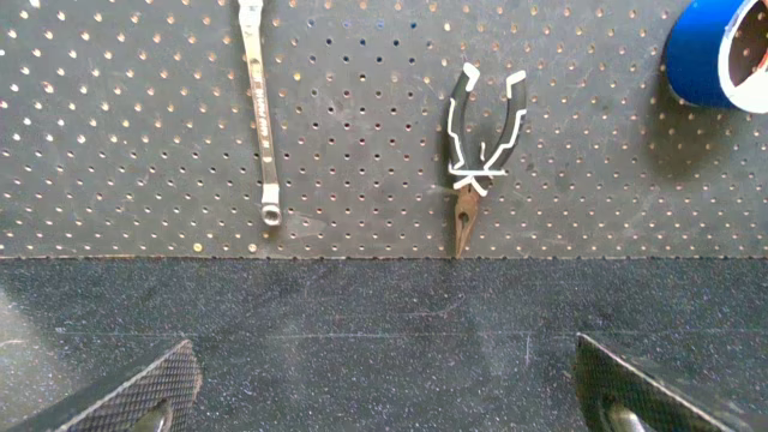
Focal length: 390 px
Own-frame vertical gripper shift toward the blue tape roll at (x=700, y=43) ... up
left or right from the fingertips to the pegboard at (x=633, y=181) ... right
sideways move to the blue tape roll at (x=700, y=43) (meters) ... 0.224 right
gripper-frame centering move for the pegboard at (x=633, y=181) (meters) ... 0.220 right, 0.056 down
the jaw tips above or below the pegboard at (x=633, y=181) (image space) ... below
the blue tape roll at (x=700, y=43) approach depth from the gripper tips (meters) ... 0.257
